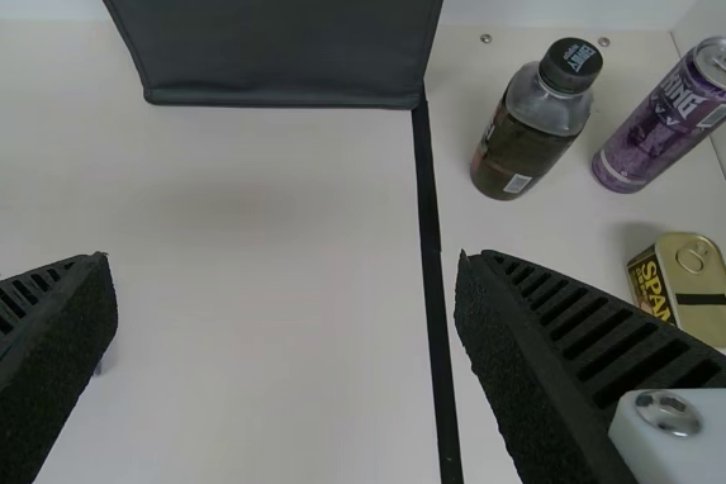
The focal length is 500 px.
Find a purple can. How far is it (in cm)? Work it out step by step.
Location: (669, 121)
Opposite edges: (648, 96), (699, 143)
Span in the image = √((699 − 648)² + (143 − 96)²) = 69 px
Physical span ≈ 5.8 cm
Depth = focal length × physical span ÷ span in the image = 500 × 5.8 ÷ 69 = 42.0 cm
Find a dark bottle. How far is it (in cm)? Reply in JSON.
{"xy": [532, 121], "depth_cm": 39.0}
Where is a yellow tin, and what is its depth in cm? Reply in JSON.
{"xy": [682, 285], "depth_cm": 41.3}
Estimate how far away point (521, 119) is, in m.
0.395
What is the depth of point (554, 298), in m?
0.090
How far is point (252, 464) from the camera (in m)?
0.393
